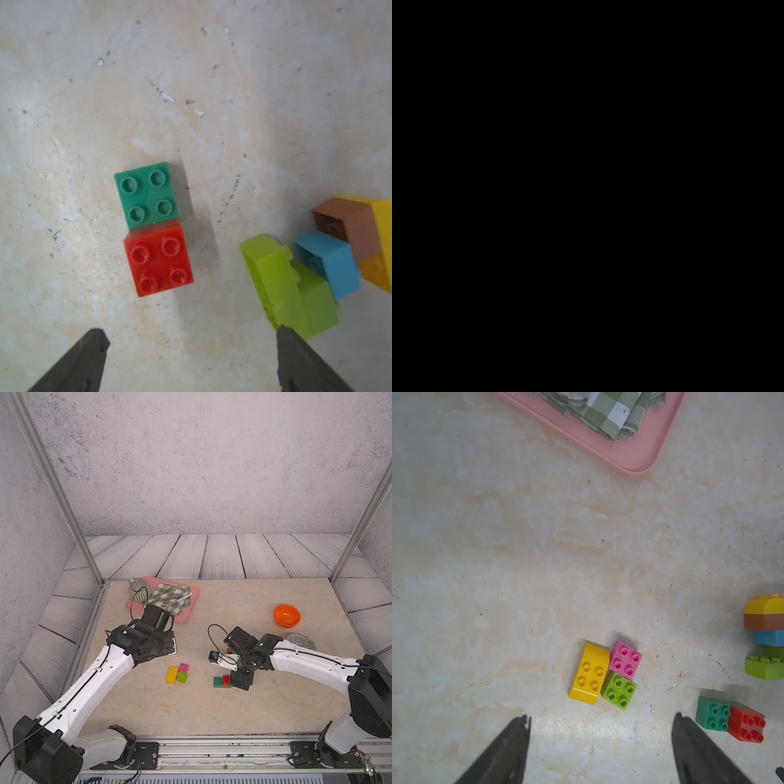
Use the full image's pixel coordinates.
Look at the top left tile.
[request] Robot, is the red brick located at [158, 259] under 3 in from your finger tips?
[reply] Yes.
